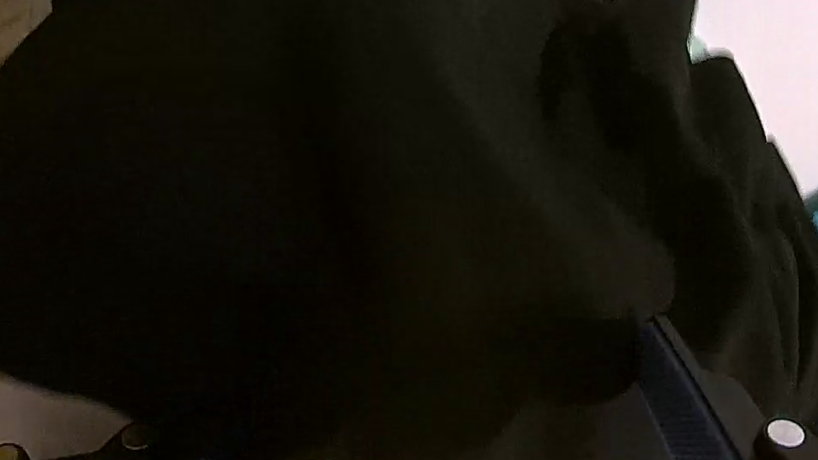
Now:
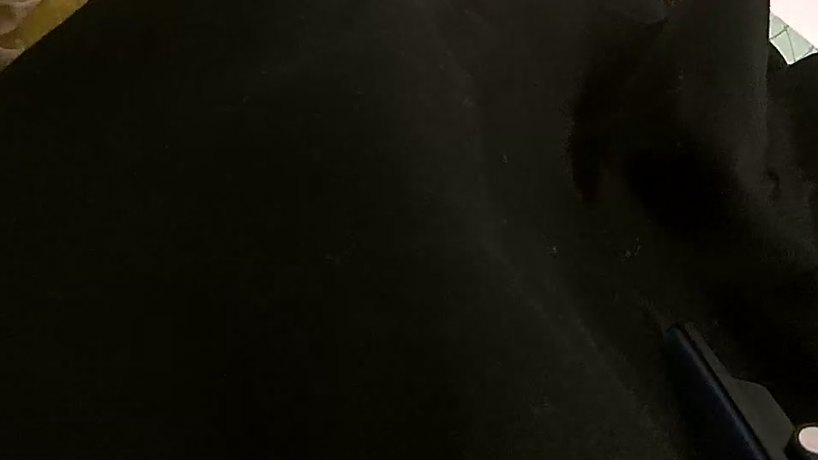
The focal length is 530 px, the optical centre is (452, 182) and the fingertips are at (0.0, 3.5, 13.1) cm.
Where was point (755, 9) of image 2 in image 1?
[686, 11]
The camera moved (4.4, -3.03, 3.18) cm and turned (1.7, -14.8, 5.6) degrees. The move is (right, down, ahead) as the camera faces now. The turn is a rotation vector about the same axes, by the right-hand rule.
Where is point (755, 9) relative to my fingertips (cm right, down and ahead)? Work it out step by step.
In image 1: (686, 11)
Lens distortion: too large to triangulate
Depth: about 13.7 cm
Right of the camera: about 9.3 cm
Down from the camera: about -5.3 cm
Offset = (right, down, depth) - fingertips = (9.3, -5.3, 13.7) - (0.0, 3.5, 13.1) = (9.3, -8.8, 0.6) cm
Would the fingertips close on that exact spot? no
